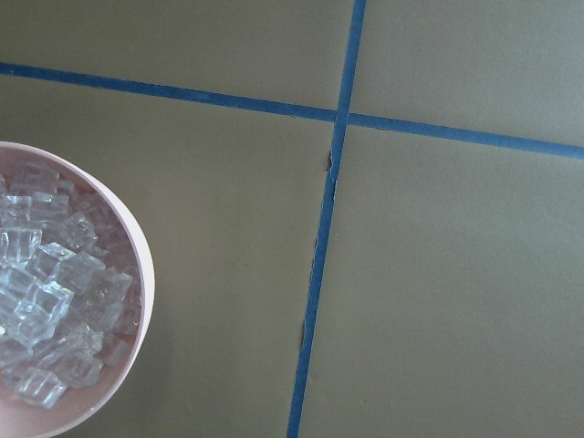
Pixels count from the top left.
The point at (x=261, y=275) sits 37 centimeters from the camera.
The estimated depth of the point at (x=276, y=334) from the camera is 37 centimeters.
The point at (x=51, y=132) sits 37 centimeters from the camera.
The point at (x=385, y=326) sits 37 centimeters from the camera.
